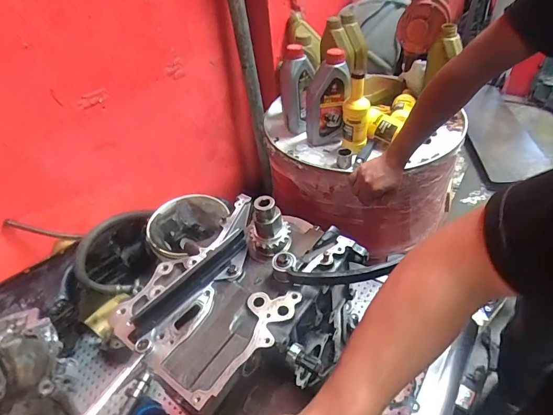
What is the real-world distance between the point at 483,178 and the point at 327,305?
1844 mm

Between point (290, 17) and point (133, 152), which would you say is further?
point (290, 17)

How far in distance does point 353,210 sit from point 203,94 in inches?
21.91

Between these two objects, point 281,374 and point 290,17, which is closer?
point 281,374

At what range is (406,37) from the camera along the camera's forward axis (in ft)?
3.173

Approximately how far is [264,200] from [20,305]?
607 mm

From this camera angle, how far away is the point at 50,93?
29.77 inches

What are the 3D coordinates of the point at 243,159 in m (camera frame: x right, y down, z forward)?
(-0.122, -0.178, 1.321)

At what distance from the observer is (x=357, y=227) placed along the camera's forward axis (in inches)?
38.63

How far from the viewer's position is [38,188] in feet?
2.596

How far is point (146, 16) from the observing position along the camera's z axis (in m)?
0.867

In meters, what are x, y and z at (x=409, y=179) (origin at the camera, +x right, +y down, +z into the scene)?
(0.323, -0.068, 0.871)

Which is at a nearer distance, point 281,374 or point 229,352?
point 229,352

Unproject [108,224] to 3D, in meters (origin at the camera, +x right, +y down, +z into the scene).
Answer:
(-0.385, 0.038, 0.823)

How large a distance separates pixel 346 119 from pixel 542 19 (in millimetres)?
415

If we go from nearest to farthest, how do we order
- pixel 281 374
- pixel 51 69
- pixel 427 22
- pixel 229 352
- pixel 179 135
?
pixel 229 352 < pixel 281 374 < pixel 51 69 < pixel 427 22 < pixel 179 135

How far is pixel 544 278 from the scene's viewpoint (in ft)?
1.353

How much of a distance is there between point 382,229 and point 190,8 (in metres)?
0.775

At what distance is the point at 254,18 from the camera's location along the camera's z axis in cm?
106.2

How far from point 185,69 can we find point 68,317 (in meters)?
0.686

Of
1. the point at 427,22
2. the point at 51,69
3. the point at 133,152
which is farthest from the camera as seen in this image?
the point at 133,152

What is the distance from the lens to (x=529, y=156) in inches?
77.55

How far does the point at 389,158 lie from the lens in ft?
2.603
